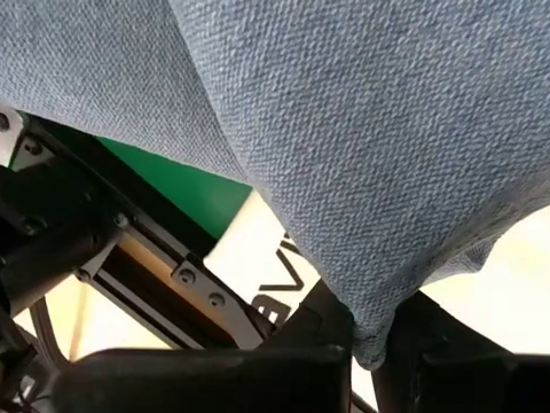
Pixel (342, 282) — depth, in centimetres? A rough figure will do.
~8 centimetres
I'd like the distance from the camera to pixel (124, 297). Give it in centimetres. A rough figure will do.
~23 centimetres
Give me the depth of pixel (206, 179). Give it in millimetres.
~200 millimetres
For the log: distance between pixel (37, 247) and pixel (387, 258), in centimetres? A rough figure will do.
~14 centimetres
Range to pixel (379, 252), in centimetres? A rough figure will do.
~8 centimetres
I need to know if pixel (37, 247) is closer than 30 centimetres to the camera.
Yes
